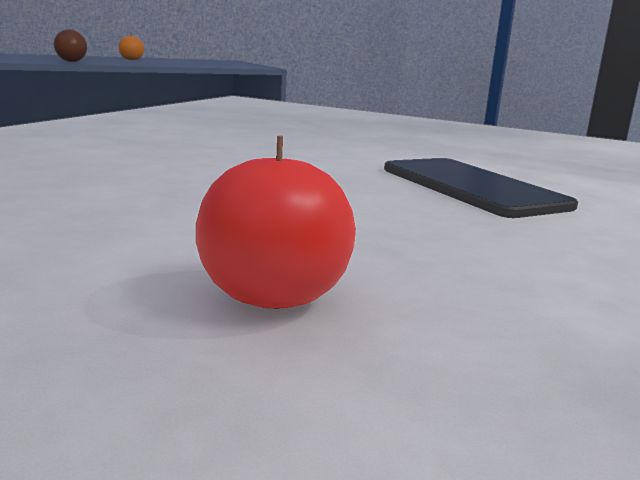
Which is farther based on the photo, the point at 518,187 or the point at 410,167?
the point at 410,167

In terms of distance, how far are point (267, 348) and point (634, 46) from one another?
2204 millimetres

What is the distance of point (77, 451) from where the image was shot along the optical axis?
17.4cm

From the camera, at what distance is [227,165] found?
1.737 ft

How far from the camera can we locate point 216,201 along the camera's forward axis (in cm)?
24.6

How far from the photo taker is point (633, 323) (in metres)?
0.278

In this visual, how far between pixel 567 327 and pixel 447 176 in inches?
9.86

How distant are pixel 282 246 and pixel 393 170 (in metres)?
0.313

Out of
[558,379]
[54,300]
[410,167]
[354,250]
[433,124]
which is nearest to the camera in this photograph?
[558,379]

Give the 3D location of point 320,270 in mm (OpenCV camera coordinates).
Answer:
(0, 12, 245)

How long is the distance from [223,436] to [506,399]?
0.096 metres

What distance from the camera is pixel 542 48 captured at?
11.276 ft

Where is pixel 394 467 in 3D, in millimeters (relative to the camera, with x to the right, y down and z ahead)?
(21, 64, 176)

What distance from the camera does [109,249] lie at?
324 mm

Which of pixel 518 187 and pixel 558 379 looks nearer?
pixel 558 379

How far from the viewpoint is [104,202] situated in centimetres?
40.4

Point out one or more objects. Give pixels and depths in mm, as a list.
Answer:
- phone [482, 187]: 474 mm

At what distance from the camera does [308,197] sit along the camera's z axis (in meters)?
0.241
